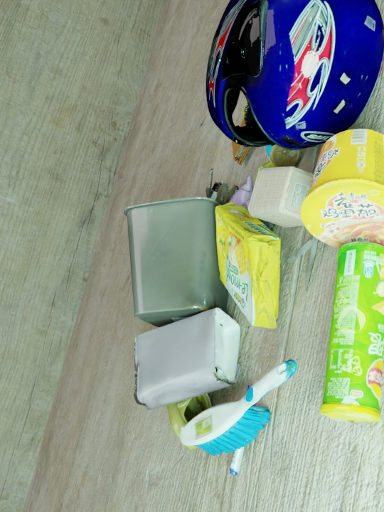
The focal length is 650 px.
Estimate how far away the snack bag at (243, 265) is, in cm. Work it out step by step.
Edges: (246, 208), (252, 325)
Physical size across the view ≈ 20.5 cm
Size in pixels = √((252 − 246)² + (325 − 208)²) = 117 px
Depth = focal length × physical size ÷ size in pixels = 650 × 20.5 ÷ 117 = 113.9 cm
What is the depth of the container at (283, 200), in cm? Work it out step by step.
Edges: (292, 166), (279, 226)
Physical size across the view ≈ 10.2 cm
Size in pixels = √((292 − 279)² + (226 − 166)²) = 61 px
Depth = focal length × physical size ÷ size in pixels = 650 × 10.2 ÷ 61 = 108.7 cm
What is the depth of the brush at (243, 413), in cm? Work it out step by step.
Edges: (179, 440), (297, 368)
Physical size across the view ≈ 20.9 cm
Size in pixels = √((297 − 179)² + (440 − 368)²) = 138 px
Depth = focal length × physical size ÷ size in pixels = 650 × 20.9 ÷ 138 = 98.4 cm
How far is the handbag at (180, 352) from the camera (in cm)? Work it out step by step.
Edges: (134, 373), (240, 341)
Physical size across the view ≈ 20.5 cm
Size in pixels = √((240 − 134)² + (373 − 341)²) = 111 px
Depth = focal length × physical size ÷ size in pixels = 650 × 20.5 ÷ 111 = 120.0 cm
